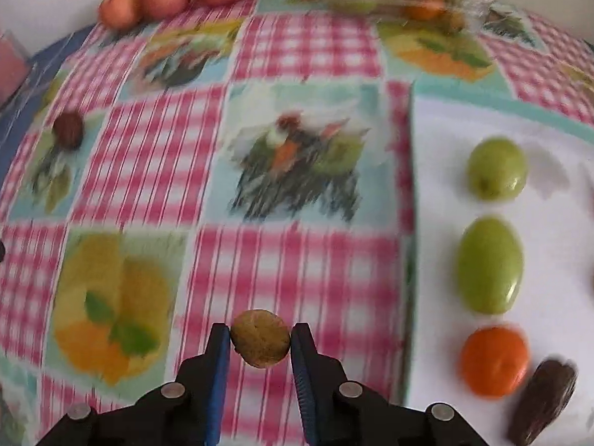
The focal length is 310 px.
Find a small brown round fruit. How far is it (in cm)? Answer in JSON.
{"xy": [260, 338], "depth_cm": 11.1}
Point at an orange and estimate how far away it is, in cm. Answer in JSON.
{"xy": [494, 361], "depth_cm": 10.0}
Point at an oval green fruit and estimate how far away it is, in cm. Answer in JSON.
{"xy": [491, 265], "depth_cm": 10.8}
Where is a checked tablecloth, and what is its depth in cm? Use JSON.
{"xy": [287, 260], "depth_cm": 16.9}
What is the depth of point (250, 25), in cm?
24.2
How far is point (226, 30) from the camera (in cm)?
24.5
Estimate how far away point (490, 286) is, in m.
0.108
